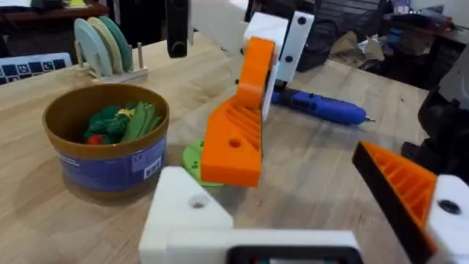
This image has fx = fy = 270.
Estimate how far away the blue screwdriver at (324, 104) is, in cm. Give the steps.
Actual size ~ 4.3 cm
Edge pixels: (321, 117), (326, 97)
Size in the image = sqrt((326 - 321)**2 + (117 - 97)**2) = 21 px
Depth = focal length * actual size / size in the image = 270 * 4.3 / 21 = 55.3 cm
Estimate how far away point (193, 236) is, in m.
0.093
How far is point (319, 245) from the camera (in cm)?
8.6
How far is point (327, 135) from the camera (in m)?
0.532
